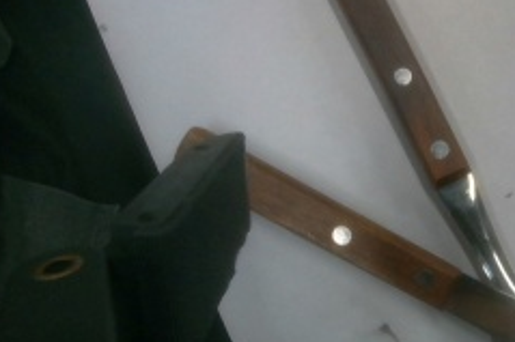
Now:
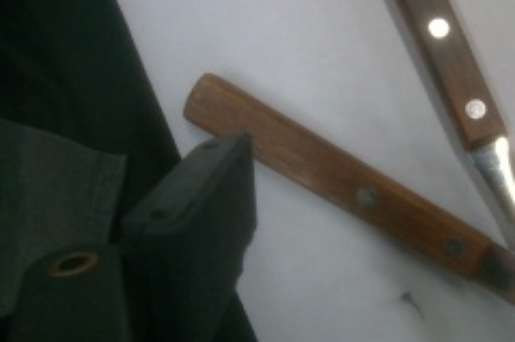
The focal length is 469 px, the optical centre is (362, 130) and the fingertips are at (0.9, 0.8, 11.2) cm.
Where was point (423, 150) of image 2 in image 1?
[395, 189]
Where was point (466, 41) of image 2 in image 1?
[429, 87]
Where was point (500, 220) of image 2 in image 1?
[469, 252]
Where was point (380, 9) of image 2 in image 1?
[350, 60]
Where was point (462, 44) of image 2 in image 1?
[425, 89]
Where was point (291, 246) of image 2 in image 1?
[276, 283]
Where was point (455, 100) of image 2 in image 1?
[421, 141]
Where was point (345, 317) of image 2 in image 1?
out of view
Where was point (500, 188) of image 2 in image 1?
[467, 222]
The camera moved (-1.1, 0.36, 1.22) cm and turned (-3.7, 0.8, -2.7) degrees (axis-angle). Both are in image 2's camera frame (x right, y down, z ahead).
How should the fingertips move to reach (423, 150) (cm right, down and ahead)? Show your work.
Same point in image 1: (395, 189)
Lens distortion: small
Corrected for the turn = (395, 189) rotated by (3.7, -0.8, 2.7) degrees = (386, 160)
Parallax in x = 386 - 423 = -37 px
Pixels from centre = 386 - 362 = 24 px
Depth = (focal length · move right - pixels from centre · move ahead) / parallax = (469 · (-1.1) - 24 · 1.22) / (-37) = (-515.9 - 29.28) / (-37) = -545.18 / (-37) = 14.7 cm
Right of the camera = (x - centre x) · depth / focal length = (423 - 362) · 14.7 / 469 = 1.9 cm
Down from the camera = (y - centre y) · depth / focal length = (150 - 130) · 14.7 / 469 = 0.6 cm
Offset = (right, down, depth) - fingertips = (1.9, 0.6, 14.7) - (0.9, 0.8, 11.2) = (1.0, -0.2, 3.5) cm
Would the fingertips close on that exact spot? no
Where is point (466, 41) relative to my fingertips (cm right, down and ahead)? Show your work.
Same point in image 1: (429, 87)
Lens distortion: small
Corrected for the turn = (429, 87) rotated by (3.7, -0.8, 2.7) degrees = (426, 59)
Parallax in x = 426 - 466 = -40 px
Pixels from centre = 426 - 362 = 64 px
Depth = (focal length · move right - pixels from centre · move ahead) / parallax = (469 · (-1.1) - 64 · 1.22) / (-40) = (-515.9 - 78.08) / (-40) = -593.98 / (-40) = 14.8 cm
Right of the camera = (x - centre x) · depth / focal length = (466 - 362) · 14.8 / 469 = 3.3 cm
Down from the camera = (y - centre y) · depth / focal length = (41 - 130) · 14.8 / 469 = -2.8 cm
Offset = (right, down, depth) - fingertips = (3.3, -2.8, 14.8) - (0.9, 0.8, 11.2) = (2.4, -3.6, 3.6) cm
Would the fingertips close on that exact spot? no
